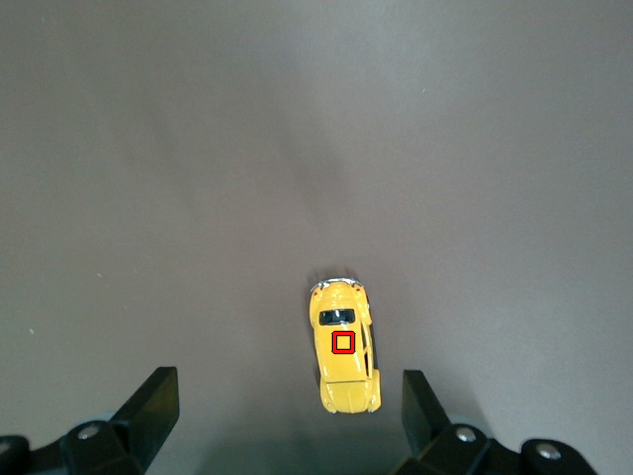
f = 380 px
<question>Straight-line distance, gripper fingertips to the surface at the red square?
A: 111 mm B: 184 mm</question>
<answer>A</answer>
